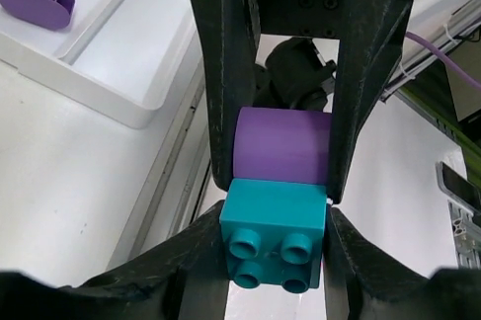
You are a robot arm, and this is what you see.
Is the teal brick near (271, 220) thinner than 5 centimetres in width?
Yes
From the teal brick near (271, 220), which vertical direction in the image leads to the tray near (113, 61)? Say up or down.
Up
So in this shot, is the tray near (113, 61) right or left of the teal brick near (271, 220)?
Left
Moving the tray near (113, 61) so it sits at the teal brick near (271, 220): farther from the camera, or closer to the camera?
Closer
